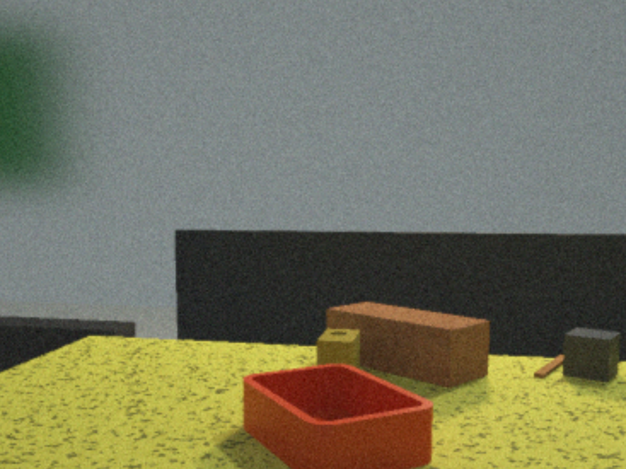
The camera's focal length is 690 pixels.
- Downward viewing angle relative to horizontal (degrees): 4
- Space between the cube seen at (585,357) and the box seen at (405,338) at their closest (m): 0.084
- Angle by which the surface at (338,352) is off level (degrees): 90
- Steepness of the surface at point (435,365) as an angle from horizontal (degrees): 90
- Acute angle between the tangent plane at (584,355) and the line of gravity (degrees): 0
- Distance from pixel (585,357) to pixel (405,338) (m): 0.201
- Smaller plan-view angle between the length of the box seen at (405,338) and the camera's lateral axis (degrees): 45
